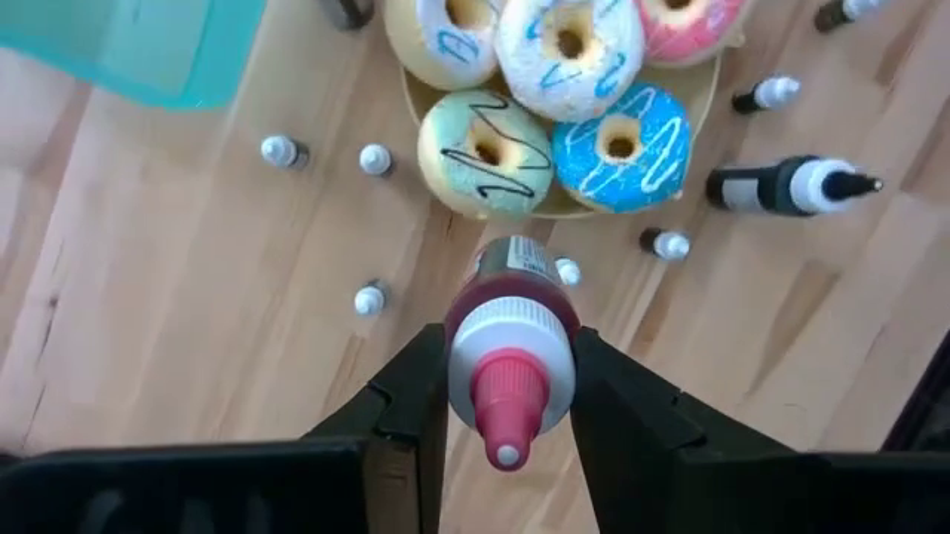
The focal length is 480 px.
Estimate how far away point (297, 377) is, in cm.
33.5
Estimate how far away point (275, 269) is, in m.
0.323
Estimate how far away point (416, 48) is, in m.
0.253
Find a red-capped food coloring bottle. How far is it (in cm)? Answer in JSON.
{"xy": [512, 324], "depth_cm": 9.0}
